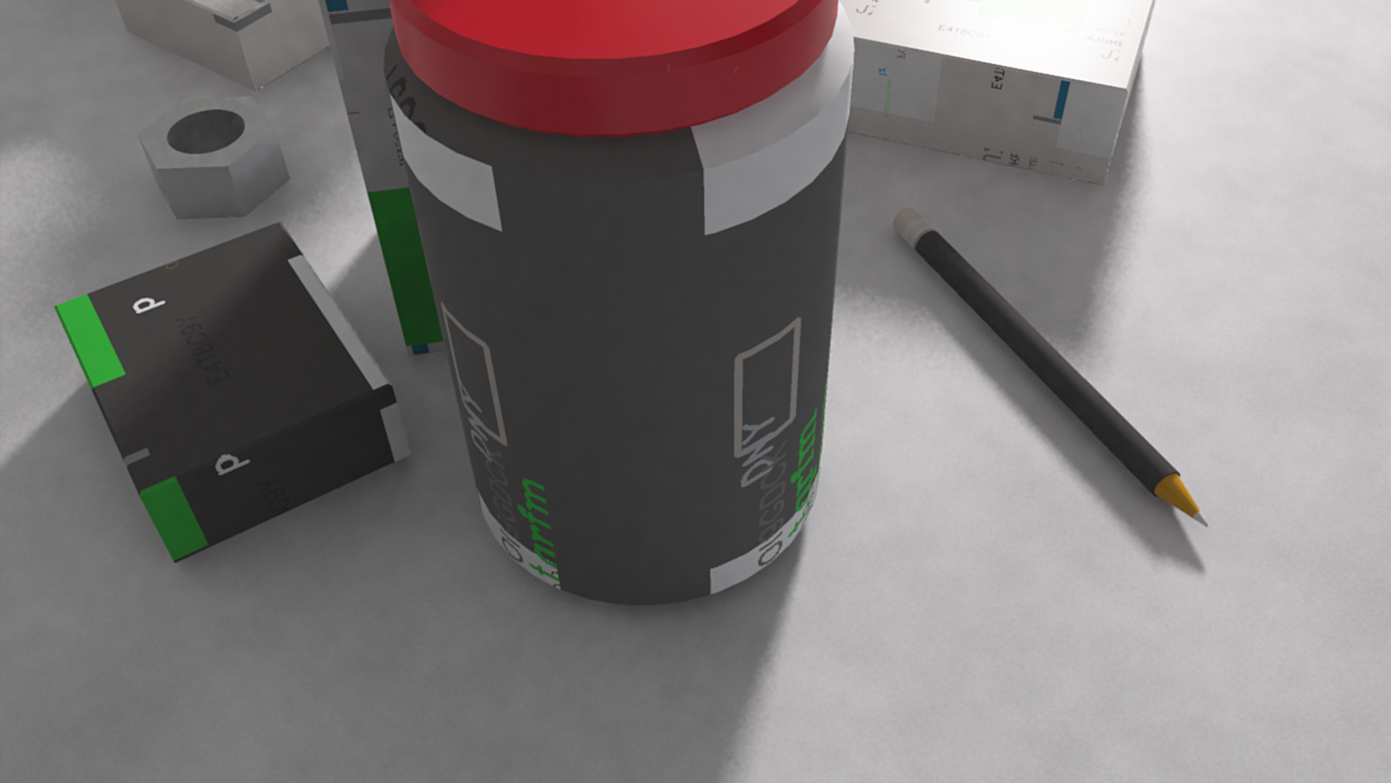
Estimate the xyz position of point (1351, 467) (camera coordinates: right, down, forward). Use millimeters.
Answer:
(172, 20, 340)

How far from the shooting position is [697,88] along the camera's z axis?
0.211m

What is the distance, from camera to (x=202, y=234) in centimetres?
41.4

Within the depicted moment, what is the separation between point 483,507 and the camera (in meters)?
0.321

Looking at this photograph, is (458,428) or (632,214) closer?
(632,214)

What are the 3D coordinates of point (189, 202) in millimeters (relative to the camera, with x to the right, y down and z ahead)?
(-162, -61, 415)

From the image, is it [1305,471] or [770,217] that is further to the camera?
[1305,471]

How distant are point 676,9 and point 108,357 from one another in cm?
19.9

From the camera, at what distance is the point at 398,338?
38.0 cm

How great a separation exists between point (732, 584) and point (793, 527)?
2.1cm

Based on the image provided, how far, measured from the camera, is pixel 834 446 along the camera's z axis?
34.8 cm

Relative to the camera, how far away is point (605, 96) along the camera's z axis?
0.208 metres

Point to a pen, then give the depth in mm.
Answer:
(1048, 365), 356 mm

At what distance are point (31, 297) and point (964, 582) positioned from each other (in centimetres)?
29.0

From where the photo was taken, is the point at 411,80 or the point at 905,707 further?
the point at 905,707

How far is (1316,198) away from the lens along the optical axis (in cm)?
41.7

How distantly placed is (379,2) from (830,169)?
0.390 feet

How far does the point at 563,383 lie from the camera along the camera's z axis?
0.254m
